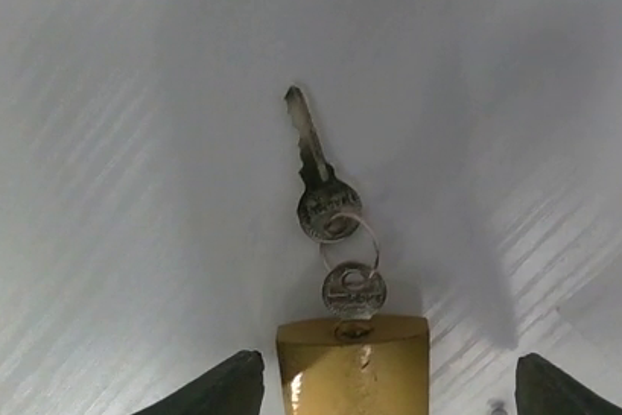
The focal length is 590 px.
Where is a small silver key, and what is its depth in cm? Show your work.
Position in the image: (355, 288)
Edge pixels: (323, 291), (387, 291)
Size in the image = 387 - 323 = 64 px
True size: about 1.5 cm
Depth = focal length * true size / size in the image = 590 * 1.5 / 64 = 13.8 cm
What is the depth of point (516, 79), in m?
0.125
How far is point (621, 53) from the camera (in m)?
0.124
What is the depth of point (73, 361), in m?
0.149
